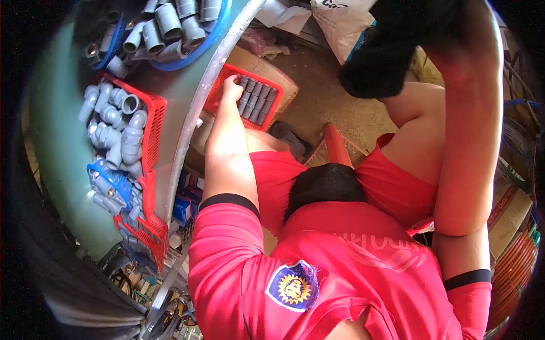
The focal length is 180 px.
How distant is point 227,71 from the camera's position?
1.859 ft

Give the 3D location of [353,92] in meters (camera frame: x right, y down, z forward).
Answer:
(0.379, -0.432, 0.790)

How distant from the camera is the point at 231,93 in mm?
480

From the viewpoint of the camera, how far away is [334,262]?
184mm

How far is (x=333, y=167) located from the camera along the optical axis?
0.382 meters

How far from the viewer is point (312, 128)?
2.786ft

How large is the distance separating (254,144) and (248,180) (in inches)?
8.03

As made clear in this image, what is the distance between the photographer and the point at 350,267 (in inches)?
6.77

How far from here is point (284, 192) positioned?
17.20 inches

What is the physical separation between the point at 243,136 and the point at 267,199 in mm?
164

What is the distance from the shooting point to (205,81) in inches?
9.19

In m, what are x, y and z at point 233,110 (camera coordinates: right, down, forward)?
(-0.135, -0.178, 0.449)

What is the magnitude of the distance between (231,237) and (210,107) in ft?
1.953

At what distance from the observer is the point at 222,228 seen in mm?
202

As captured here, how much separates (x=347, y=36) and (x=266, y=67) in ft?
1.779

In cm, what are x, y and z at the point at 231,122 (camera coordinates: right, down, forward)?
(-12.4, -13.0, 40.8)
